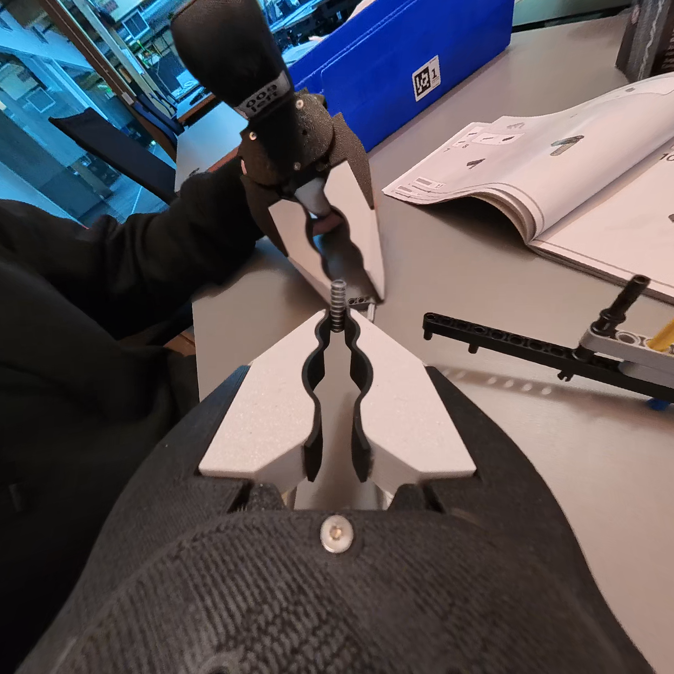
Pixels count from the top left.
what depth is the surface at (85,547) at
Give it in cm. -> ~17.7 centimetres
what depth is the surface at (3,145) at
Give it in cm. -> ~367.2 centimetres
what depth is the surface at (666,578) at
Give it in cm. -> ~9.4 centimetres
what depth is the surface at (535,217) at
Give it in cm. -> ~17.0 centimetres
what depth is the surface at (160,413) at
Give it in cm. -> ~25.3 centimetres
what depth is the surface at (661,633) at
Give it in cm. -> ~8.9 centimetres
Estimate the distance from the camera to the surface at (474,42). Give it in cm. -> ~35.9 centimetres
